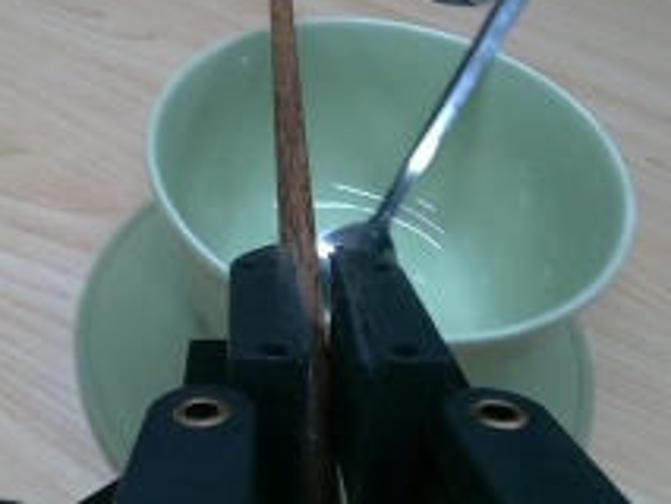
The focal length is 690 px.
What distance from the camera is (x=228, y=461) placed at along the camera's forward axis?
0.063 metres

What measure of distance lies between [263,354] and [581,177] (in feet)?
0.457

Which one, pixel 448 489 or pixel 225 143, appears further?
pixel 225 143

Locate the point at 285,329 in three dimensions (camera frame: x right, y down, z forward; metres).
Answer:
(-0.006, 0.009, 0.082)

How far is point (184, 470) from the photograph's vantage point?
6.1 centimetres

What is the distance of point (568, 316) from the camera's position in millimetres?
146

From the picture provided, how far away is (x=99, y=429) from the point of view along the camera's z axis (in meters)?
0.179

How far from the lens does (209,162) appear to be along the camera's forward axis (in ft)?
0.650

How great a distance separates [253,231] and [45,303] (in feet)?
0.232

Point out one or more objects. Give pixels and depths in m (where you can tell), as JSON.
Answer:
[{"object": "green bowl", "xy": [515, 127], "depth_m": 0.213}, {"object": "brown chopstick", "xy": [291, 155]}, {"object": "metal spoon", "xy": [467, 80], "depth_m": 0.210}, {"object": "green saucer", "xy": [114, 332], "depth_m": 0.201}]

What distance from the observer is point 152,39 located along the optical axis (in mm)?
320

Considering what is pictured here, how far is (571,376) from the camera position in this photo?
0.217 meters

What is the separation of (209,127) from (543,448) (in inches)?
5.89

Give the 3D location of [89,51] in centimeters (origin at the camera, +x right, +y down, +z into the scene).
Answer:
(-11.3, -9.2, 30.7)

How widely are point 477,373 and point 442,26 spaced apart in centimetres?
25.7

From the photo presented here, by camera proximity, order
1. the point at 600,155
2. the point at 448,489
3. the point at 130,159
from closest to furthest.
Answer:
the point at 448,489, the point at 600,155, the point at 130,159

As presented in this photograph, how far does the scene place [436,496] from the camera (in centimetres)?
7.6

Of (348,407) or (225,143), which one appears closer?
(348,407)
